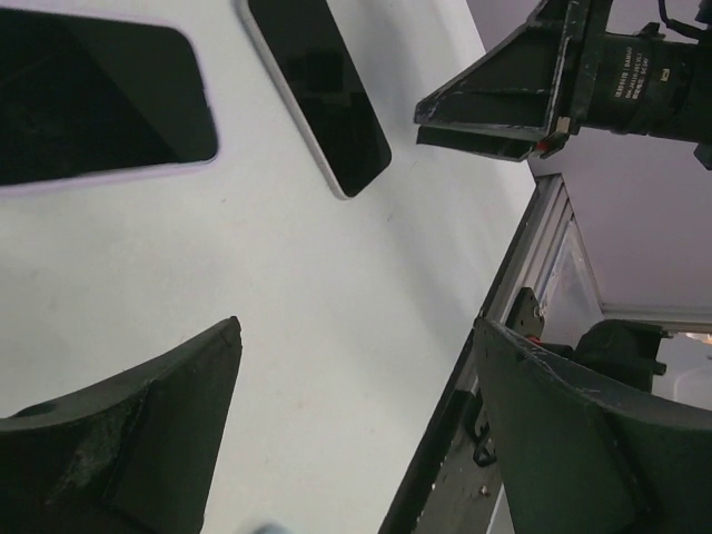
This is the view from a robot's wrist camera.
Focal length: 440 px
The estimated depth of the spot at pixel (75, 154) from the camera is 18.9 cm.
Of the two, the spot at pixel (615, 495) and the spot at pixel (107, 261), the farther is the spot at pixel (107, 261).
From the lens, the spot at pixel (444, 330) is about 41.3 cm away.
In this image, the depth of the spot at pixel (206, 66) is roughly 24.6 cm.
The distance separating the spot at pixel (340, 77) and the spot at pixel (206, 66) is roughly 10.2 cm.
The camera is separated from the spot at pixel (340, 77) by 31.3 cm.
